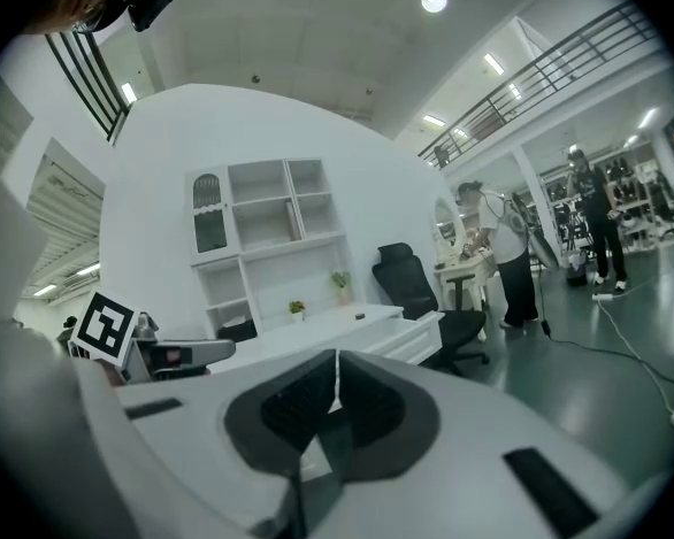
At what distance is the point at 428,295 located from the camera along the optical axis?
55.67 inches

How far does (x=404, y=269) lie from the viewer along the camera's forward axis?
1.478 m

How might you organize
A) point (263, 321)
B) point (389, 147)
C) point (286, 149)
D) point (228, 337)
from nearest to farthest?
point (228, 337) < point (263, 321) < point (286, 149) < point (389, 147)

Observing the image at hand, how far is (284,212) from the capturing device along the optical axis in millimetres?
1244

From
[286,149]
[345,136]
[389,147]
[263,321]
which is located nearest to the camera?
[263,321]

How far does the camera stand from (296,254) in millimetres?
1276

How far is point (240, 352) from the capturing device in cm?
70.3

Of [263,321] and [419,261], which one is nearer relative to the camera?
[263,321]

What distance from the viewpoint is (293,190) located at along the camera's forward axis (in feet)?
3.584

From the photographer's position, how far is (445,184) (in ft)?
7.184

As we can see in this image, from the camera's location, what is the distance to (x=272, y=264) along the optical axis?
3.946 ft

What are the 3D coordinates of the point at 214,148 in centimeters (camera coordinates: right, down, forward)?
(-100.5, -98.0, 107.5)

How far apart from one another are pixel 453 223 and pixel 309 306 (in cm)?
215.0

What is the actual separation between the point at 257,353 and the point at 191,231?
2.579 ft

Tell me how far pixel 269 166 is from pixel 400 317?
131.1 cm

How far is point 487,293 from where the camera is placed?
1.886 m

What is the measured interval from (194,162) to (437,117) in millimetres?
5263

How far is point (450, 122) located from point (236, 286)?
554.0cm

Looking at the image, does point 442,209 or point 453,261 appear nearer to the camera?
point 453,261

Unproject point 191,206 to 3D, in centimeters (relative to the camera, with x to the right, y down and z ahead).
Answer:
(-88.2, -37.9, 84.1)

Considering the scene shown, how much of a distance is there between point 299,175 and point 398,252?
107.2cm

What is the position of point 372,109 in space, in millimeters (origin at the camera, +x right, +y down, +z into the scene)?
(929, -4350, 3658)

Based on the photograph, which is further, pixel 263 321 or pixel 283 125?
pixel 283 125
